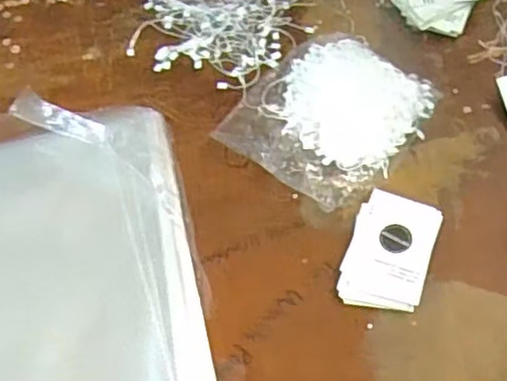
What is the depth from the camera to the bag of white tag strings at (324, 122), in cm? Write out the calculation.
Edges: (250, 86), (387, 175)
Physical size across the line of sight ≈ 16.5 cm
Size in pixels = √((387 - 250)² + (175 - 86)²) = 163 px
Focal length ≈ 640 px
Depth = focal length · physical size / size in pixels = 640 · 16.5 / 163 = 64.8 cm
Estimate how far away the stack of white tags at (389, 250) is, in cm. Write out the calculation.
Edges: (403, 196), (372, 307)
Physical size across the line of sight ≈ 10.4 cm
Size in pixels = √((403 - 372)² + (307 - 196)²) = 115 px
Depth = focal length · physical size / size in pixels = 640 · 10.4 / 115 = 57.9 cm
